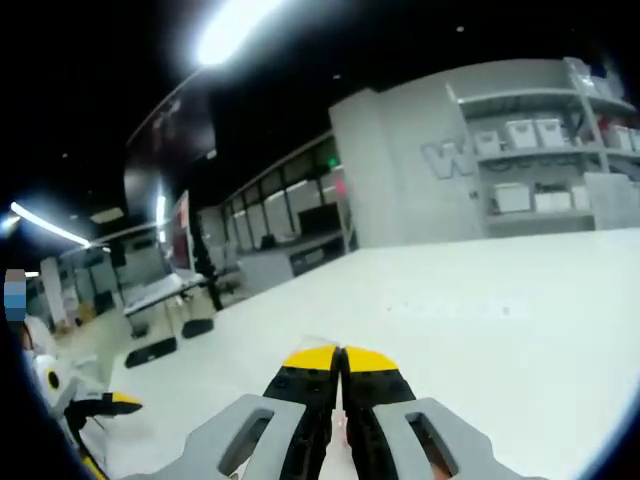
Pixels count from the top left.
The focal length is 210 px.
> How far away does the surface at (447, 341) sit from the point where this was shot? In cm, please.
around 25.5 cm
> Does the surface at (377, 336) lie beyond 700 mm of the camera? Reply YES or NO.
NO
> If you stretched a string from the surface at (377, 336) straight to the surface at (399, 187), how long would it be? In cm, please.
around 235.6 cm
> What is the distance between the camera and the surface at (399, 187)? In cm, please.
around 239.0 cm
